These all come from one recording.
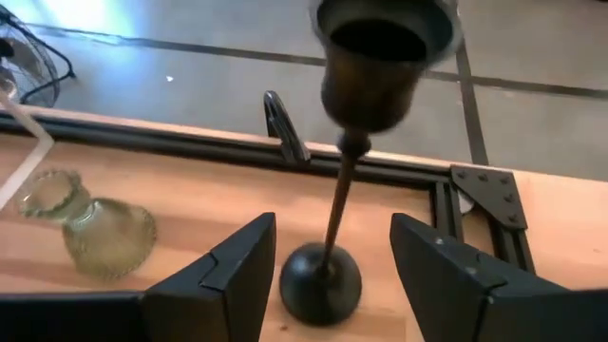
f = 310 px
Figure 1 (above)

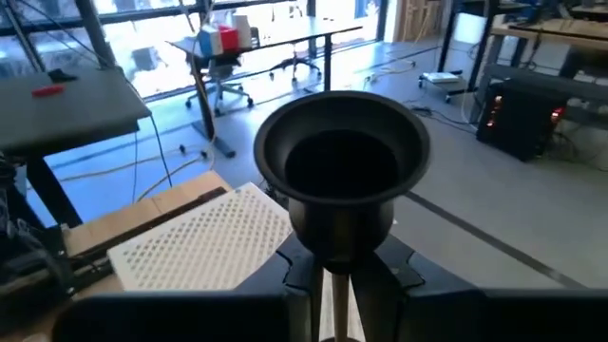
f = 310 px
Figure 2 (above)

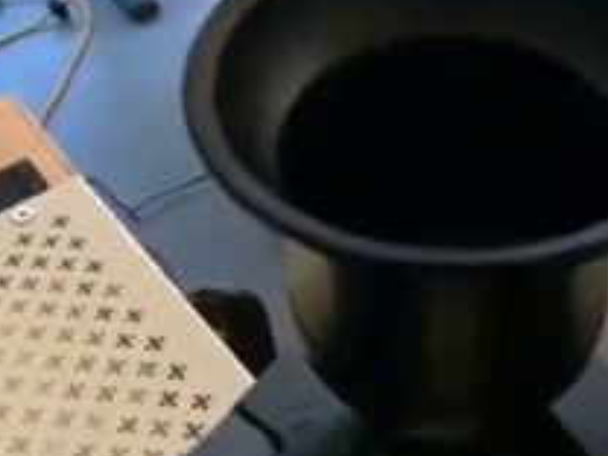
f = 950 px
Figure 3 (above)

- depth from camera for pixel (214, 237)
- 1.78 m
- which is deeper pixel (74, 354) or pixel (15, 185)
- Pixel (15, 185)
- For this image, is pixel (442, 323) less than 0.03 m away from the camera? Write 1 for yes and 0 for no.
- 0
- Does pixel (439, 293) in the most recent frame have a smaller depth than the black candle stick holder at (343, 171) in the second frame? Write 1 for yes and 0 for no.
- 1
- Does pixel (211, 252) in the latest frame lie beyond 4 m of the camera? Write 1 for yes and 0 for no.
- 0
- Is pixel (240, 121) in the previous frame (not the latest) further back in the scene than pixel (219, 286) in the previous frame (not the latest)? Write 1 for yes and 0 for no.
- 1
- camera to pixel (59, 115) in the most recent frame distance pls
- 2.09 m
